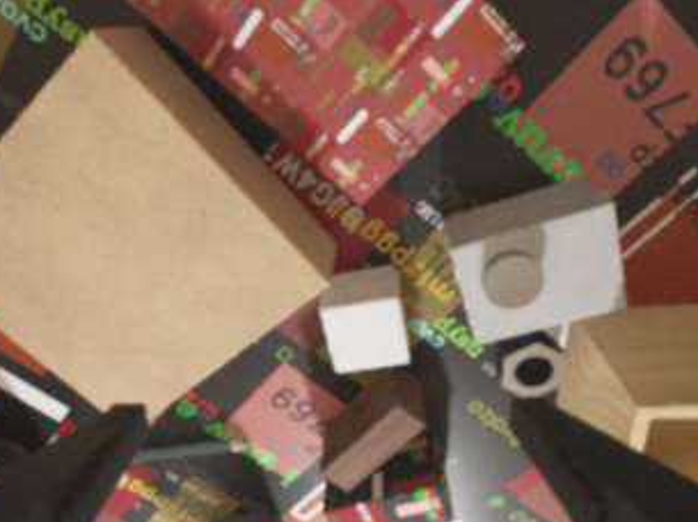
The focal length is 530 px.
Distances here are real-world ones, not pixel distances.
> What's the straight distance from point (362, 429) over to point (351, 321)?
6.9 cm
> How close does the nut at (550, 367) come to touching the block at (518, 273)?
2.3 cm
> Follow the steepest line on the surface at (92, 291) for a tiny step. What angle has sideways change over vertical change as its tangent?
90°
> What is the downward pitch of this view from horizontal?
66°
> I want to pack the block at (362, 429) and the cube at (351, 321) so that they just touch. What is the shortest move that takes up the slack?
2.3 cm
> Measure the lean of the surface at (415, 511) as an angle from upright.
90°
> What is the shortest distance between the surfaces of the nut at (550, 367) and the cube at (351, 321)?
5.2 cm
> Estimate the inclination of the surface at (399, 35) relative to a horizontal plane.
10°
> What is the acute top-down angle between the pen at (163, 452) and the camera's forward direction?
75°
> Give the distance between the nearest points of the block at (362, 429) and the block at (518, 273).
5.2 cm
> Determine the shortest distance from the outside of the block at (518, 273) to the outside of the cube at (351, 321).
2.9 cm
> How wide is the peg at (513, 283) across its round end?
2.6 cm
